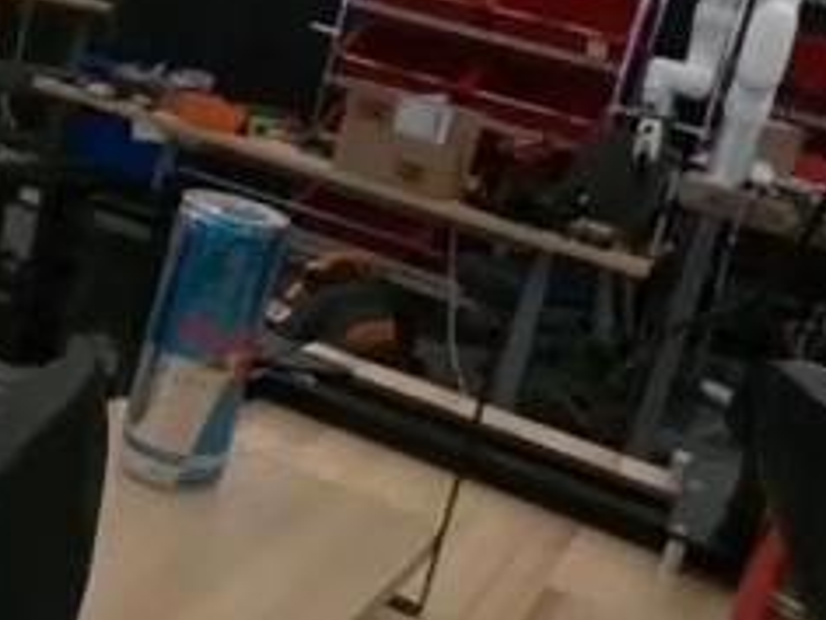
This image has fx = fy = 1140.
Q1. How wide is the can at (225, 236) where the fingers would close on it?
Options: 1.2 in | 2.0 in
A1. 2.0 in

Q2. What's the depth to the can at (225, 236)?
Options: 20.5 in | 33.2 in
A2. 20.5 in

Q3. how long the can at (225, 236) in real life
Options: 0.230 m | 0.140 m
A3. 0.140 m

